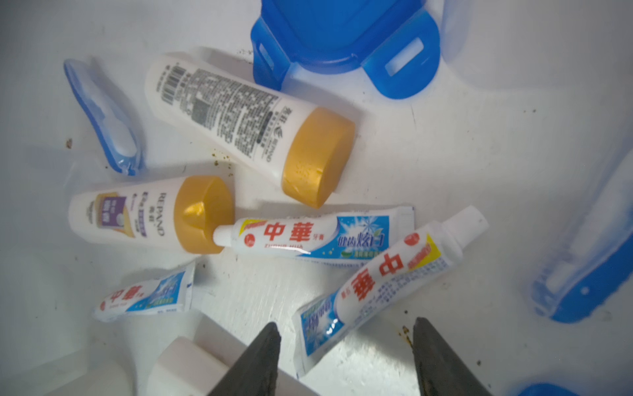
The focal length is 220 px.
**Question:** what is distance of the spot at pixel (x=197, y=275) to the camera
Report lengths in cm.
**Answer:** roughly 14.4 centimeters

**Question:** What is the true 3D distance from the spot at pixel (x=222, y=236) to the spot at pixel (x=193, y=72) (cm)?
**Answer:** roughly 8.5 centimeters

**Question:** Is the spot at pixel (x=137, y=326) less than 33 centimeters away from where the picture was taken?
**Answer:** yep

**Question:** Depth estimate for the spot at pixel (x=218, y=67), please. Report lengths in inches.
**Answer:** roughly 5.6 inches

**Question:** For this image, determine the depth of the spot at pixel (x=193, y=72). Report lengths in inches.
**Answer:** roughly 4.7 inches

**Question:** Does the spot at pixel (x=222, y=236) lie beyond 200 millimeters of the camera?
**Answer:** nope

